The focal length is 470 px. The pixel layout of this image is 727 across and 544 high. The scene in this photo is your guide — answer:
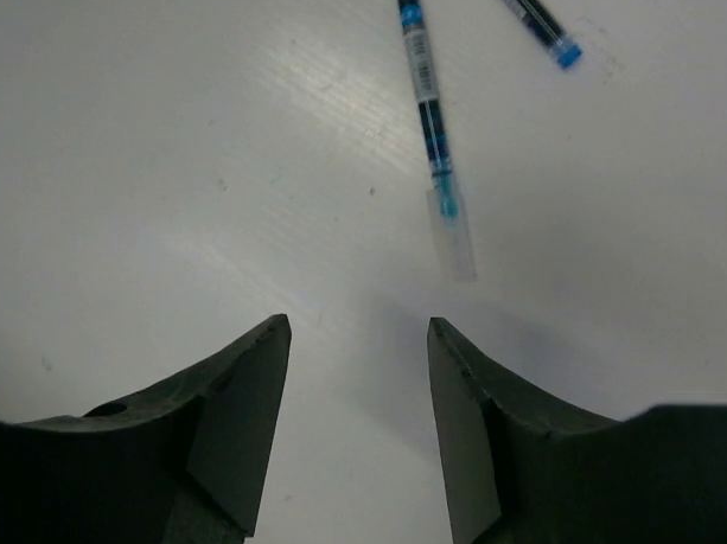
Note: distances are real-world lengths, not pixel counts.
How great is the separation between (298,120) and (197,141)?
0.177ft

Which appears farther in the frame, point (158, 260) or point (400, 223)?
point (158, 260)

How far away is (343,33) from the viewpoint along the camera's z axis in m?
0.211

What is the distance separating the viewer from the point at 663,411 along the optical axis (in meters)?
0.033

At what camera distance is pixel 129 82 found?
0.773 ft

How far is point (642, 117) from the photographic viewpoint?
19.3 centimetres

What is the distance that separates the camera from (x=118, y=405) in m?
0.080

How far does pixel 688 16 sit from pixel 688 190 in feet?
0.231

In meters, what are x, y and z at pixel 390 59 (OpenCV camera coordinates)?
(0.012, -0.096, 0.209)

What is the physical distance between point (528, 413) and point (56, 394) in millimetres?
301

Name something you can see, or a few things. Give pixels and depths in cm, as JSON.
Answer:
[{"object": "table", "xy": [151, 153], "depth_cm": 24.0}]

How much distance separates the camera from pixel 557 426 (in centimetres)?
6.4

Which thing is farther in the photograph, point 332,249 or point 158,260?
point 158,260

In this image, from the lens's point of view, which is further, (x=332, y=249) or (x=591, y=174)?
(x=332, y=249)

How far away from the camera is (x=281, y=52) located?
21.8 cm

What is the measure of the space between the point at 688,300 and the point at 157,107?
269mm

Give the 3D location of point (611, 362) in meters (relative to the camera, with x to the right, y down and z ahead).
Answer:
(0.116, 0.042, 0.214)

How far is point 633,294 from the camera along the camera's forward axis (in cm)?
20.7
